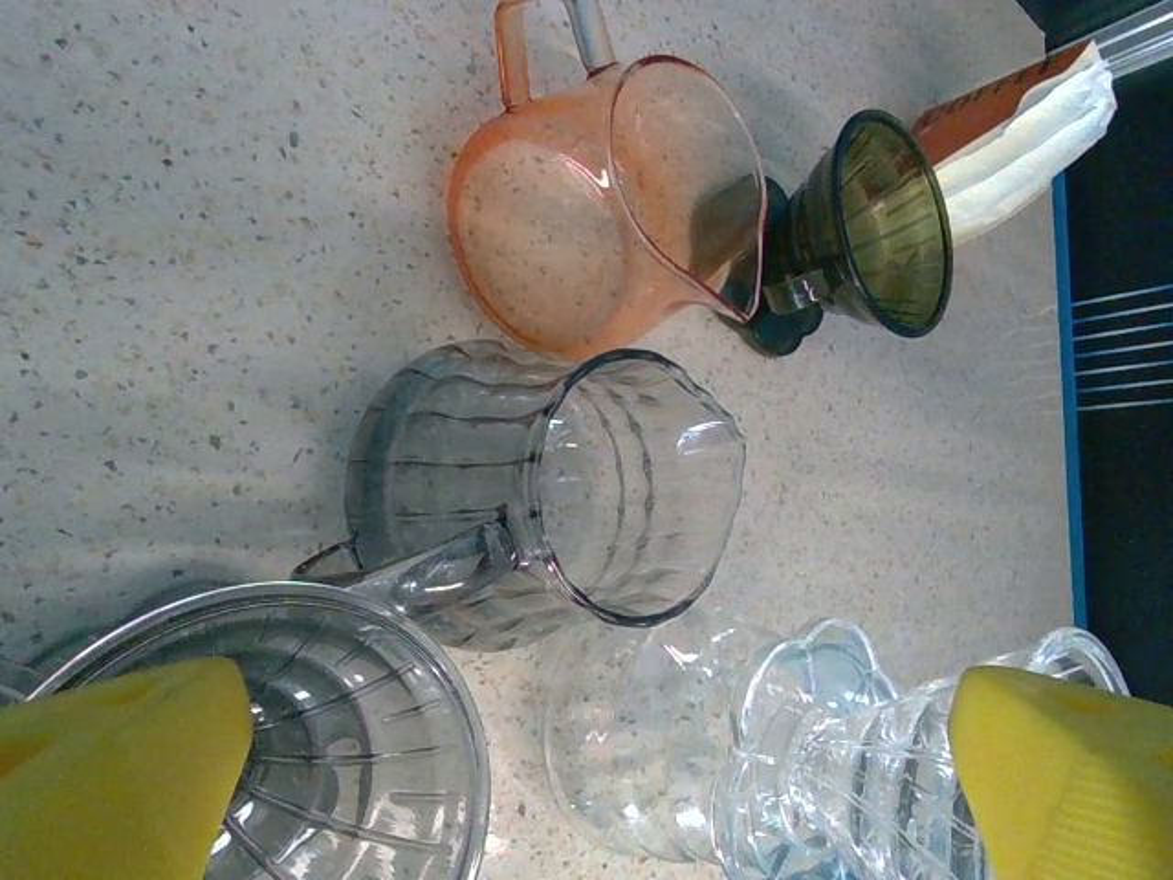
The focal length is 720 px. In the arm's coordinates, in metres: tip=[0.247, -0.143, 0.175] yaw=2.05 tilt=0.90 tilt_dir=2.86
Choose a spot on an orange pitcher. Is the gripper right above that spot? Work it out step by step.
Orange pitcher: pixel (625, 224)
Going straight down, the gripper lands at: (341, 629)
Error right in the image ≈ 0.081 m
Error up in the image ≈ 0.117 m
Image right, in the arm's axes = (cos(yaw), sin(yaw)) = (cos(2.05), sin(2.05)) = (-0.461, 0.887)
Image up, in the arm's axes = (-sin(yaw), cos(yaw)) = (-0.887, -0.461)
Move = error right * image right + error up * image up = 0.081 * (-0.461, 0.887) + 0.117 * (-0.887, -0.461) = (-0.141, 0.018) m
Target = tip + move = (0.247, -0.143) + (-0.141, 0.018) = (0.106, -0.125) m
Length of the move = sqrt((-0.141)^2 + 0.018^2) = 0.142 m
Lined up (within 0.02 m)? 0.142 >= 0.02, so no
